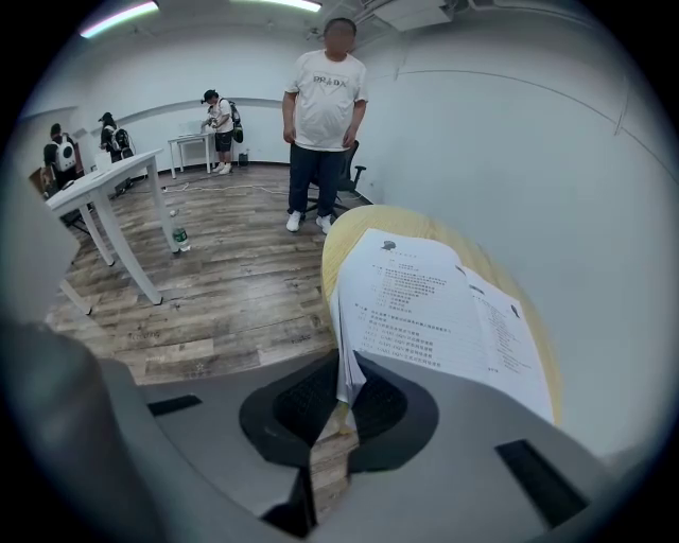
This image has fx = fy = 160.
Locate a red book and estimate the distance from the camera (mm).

I can't see the red book here.

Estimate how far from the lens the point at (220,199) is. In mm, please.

1614 mm.

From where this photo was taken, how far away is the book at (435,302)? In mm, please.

155 mm.

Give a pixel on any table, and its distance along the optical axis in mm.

(424,226), 374 mm

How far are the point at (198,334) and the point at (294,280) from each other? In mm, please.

662 mm.

